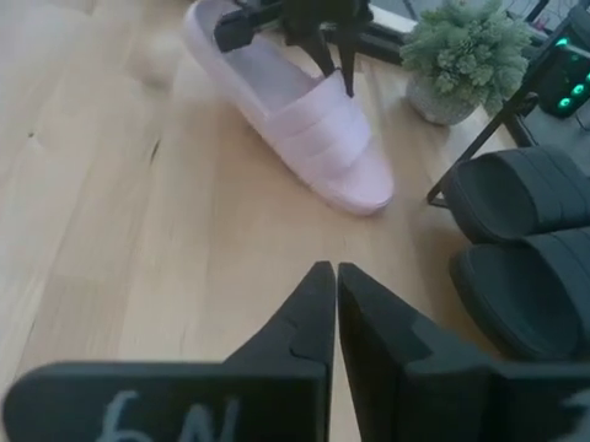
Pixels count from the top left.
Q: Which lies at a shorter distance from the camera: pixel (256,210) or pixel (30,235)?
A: pixel (30,235)
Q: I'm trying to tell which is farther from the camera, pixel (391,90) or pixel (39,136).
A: pixel (391,90)
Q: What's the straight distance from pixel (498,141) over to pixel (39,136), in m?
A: 0.55
